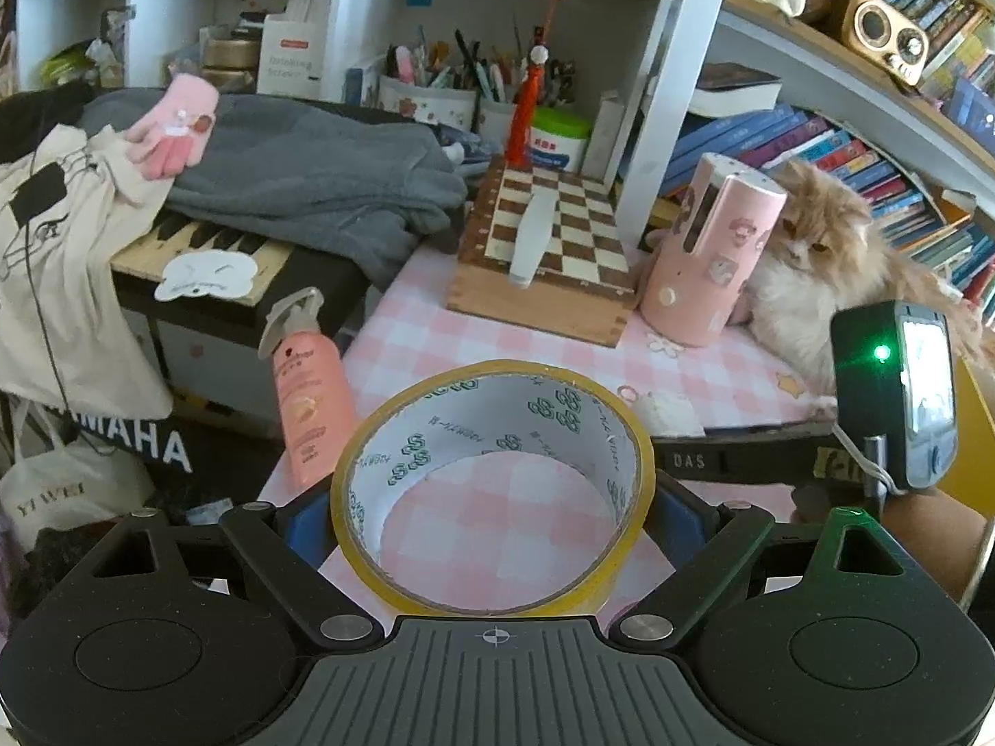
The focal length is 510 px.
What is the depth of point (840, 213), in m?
0.42
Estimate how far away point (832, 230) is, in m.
0.43
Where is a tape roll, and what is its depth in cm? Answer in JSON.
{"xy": [494, 405], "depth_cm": 15.2}
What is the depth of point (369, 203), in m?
0.42
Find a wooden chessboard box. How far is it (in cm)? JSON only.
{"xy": [582, 294], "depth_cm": 39.4}
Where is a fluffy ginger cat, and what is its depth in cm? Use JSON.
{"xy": [829, 259], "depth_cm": 44.6}
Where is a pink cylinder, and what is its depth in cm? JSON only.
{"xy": [707, 257], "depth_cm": 39.7}
